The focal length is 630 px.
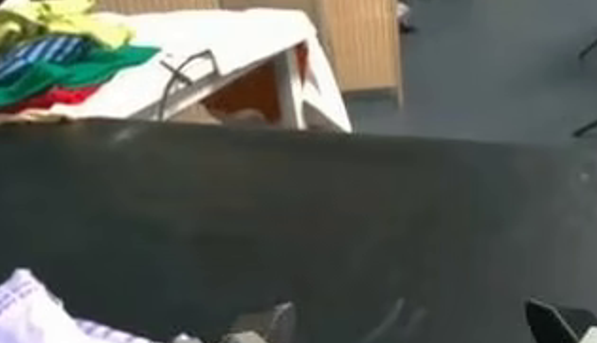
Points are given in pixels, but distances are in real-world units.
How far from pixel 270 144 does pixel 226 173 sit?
0.066 metres

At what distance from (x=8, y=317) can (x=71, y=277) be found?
12.9 centimetres

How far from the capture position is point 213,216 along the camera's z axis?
56.6 centimetres

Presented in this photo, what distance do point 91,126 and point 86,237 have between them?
30.5 centimetres

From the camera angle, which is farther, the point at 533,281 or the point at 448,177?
the point at 448,177

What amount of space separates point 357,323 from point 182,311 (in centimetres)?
12.8

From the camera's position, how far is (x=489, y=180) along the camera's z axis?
0.527m

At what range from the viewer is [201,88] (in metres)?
1.078

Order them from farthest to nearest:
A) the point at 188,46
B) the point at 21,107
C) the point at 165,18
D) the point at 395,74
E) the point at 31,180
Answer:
the point at 395,74
the point at 165,18
the point at 188,46
the point at 21,107
the point at 31,180

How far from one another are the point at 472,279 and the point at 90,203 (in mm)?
391

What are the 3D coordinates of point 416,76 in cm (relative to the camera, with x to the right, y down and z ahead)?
(62.3, -49.7, 321.7)

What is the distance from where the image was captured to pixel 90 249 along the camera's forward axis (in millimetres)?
560

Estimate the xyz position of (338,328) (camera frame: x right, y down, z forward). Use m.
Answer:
(0.027, 0.101, 0.403)

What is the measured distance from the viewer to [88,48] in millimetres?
1021

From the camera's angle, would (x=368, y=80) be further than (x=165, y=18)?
Yes

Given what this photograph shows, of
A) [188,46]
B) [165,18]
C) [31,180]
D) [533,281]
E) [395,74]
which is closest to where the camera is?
[533,281]

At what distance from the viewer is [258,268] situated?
18.96 inches

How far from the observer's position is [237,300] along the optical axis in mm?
450

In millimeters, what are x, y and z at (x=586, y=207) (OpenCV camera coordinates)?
(226, 28, 462)

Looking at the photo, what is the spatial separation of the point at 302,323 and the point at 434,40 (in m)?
3.563

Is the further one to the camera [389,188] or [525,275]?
[389,188]

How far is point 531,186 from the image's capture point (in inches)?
19.83

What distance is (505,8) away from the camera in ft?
13.465
